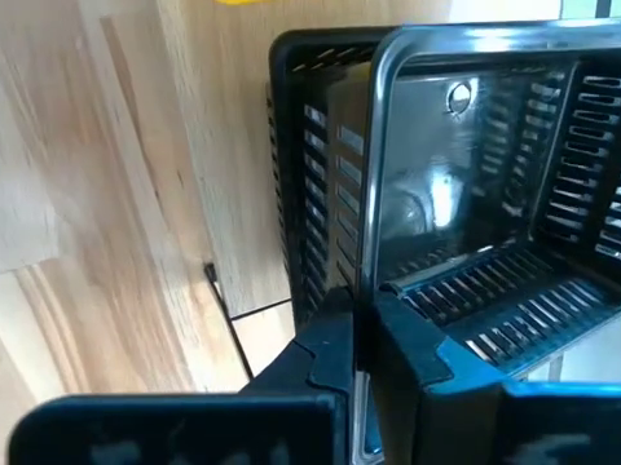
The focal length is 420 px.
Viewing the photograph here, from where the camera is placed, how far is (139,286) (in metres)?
0.224

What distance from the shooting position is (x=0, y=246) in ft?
0.624

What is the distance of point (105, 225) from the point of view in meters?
0.206

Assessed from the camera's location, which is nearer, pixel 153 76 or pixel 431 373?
pixel 431 373

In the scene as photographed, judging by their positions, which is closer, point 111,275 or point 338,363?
point 338,363

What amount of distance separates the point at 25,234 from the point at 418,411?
19.9 cm

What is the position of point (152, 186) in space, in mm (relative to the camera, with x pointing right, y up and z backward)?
(-79, 23, -209)

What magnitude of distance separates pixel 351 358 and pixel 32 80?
0.183 metres

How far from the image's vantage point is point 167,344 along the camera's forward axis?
0.242 metres

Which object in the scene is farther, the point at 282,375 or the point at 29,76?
the point at 29,76

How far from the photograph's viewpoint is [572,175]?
0.191 metres

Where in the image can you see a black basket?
[503,194]

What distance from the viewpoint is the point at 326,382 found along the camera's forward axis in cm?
6.0

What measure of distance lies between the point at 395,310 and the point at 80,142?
0.169 m

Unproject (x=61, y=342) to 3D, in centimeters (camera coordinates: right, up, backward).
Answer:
(-12.9, -5.7, -21.6)

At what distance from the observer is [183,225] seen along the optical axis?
0.222 metres

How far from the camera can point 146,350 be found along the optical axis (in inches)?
9.37

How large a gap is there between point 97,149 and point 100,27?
52 mm
